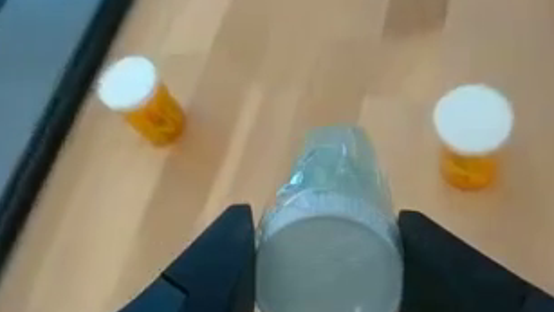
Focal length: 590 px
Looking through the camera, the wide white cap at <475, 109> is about 13.6 in away.
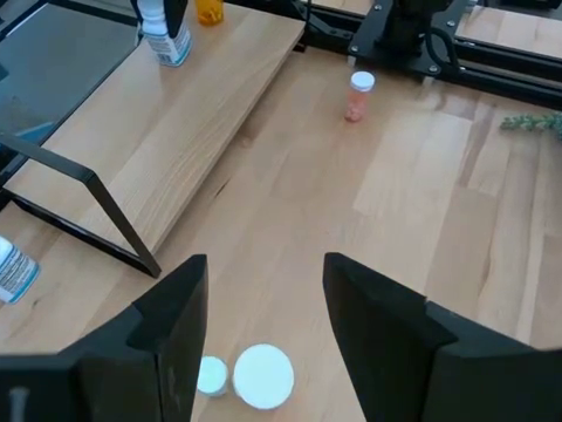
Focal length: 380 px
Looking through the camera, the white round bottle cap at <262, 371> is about 11.2 in away.
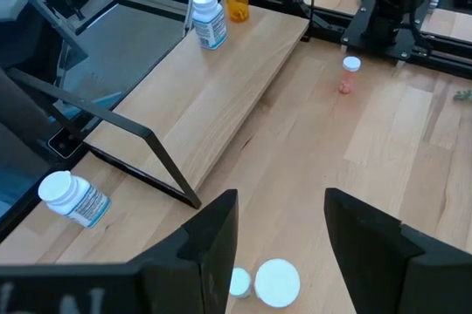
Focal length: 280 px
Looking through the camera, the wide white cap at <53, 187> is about 13.3 in away.
